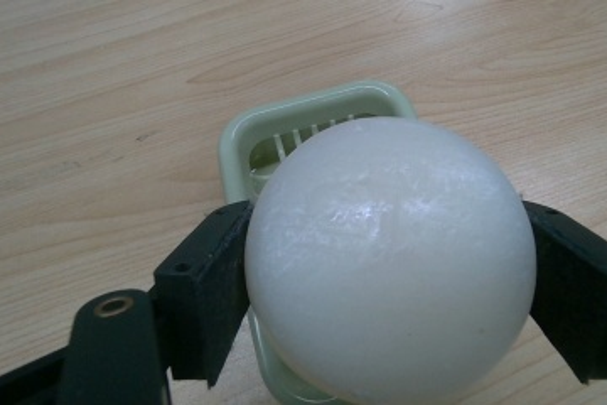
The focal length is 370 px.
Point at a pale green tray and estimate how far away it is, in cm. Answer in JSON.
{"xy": [270, 130], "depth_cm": 15.9}
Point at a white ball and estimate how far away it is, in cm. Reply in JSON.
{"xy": [390, 255], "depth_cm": 6.7}
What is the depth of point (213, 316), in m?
0.070
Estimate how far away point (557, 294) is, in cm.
7.8
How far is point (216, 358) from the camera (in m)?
0.072
